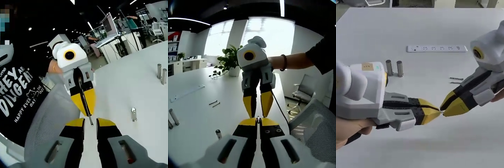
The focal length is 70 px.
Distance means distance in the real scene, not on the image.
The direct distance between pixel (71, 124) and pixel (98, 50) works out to 3.772 metres.
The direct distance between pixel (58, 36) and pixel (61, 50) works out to 4.730 metres.
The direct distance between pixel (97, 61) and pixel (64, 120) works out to 3.261 metres.
